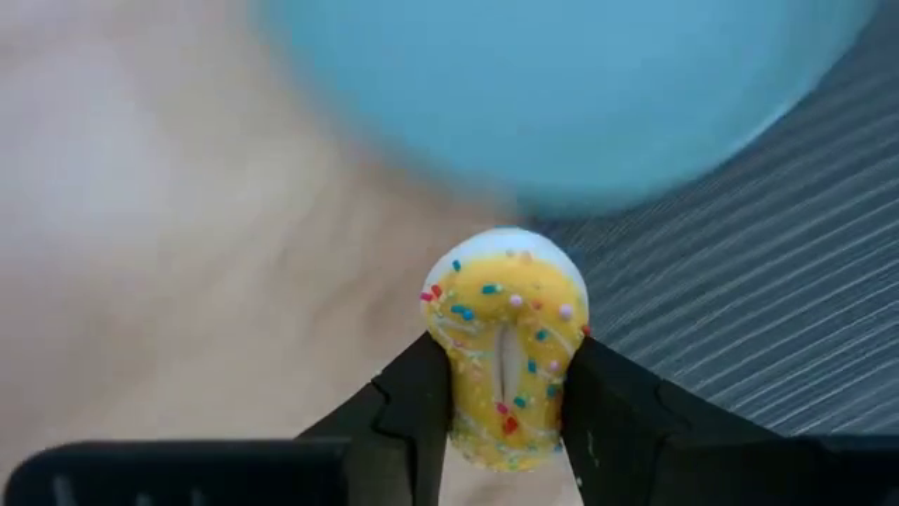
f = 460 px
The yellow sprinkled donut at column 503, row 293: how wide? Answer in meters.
0.027 meters
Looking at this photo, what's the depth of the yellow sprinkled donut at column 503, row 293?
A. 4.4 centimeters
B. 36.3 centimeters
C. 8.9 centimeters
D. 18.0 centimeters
C.
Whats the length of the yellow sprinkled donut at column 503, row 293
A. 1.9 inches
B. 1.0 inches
A.
